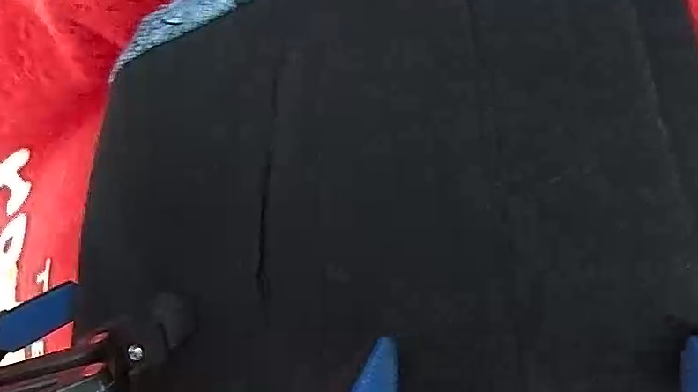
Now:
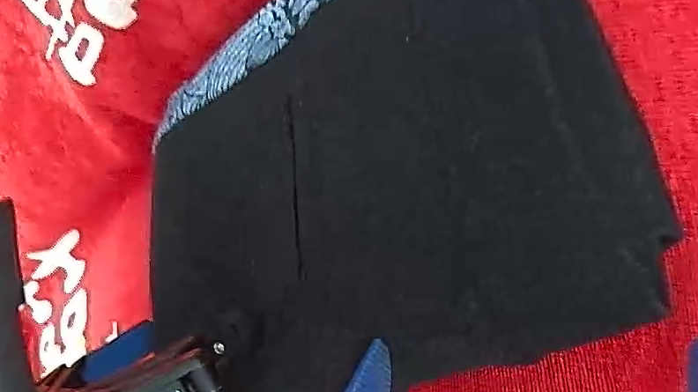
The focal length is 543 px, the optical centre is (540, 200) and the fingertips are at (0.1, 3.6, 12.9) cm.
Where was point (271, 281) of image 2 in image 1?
[220, 266]
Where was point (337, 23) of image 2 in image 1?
out of view
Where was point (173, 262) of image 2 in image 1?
[108, 219]
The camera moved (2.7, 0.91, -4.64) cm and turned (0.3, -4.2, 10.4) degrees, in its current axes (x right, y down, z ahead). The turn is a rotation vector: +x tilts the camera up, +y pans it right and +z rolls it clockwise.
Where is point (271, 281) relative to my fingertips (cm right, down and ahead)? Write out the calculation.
In image 1: (220, 266)
Lens distortion: too large to triangulate
Depth by eye ≈ 21.2 cm
Right of the camera ≈ -11.7 cm
Down from the camera ≈ 3.5 cm
Offset = (right, down, depth) - fingertips = (-11.7, 3.5, 21.2) - (0.1, 3.6, 12.9) = (-11.8, -0.1, 8.3) cm
Between the fingers? no
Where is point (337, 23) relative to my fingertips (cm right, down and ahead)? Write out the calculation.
In image 1: out of view, so can't triangulate
Depth by eye ≈ 21.8 cm
Right of the camera ≈ -9.0 cm
Down from the camera ≈ -7.8 cm
Offset = (right, down, depth) - fingertips = (-9.0, -7.8, 21.8) - (0.1, 3.6, 12.9) = (-9.1, -11.4, 8.9) cm
Between the fingers? no
